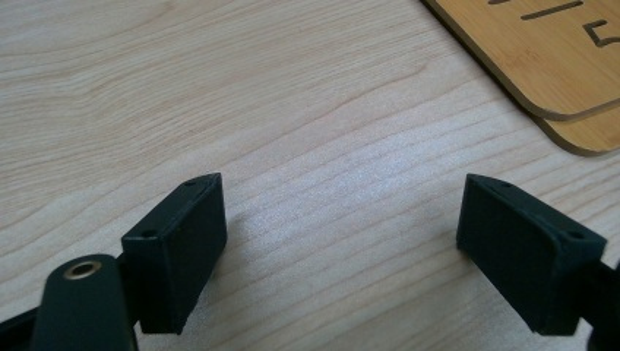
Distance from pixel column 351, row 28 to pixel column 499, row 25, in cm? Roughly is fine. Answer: approx. 7 cm
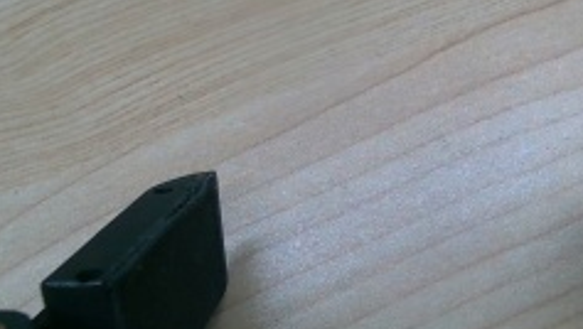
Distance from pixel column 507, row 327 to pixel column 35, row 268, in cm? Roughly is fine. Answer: approx. 9 cm
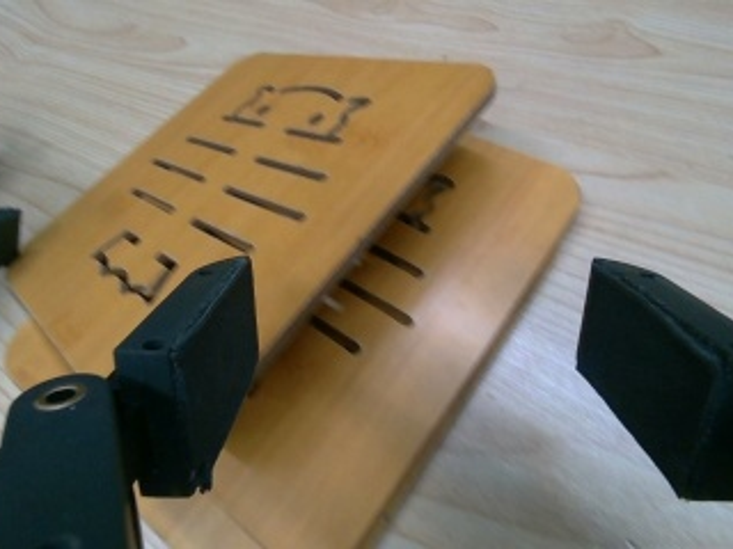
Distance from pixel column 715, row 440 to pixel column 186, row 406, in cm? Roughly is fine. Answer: approx. 7 cm
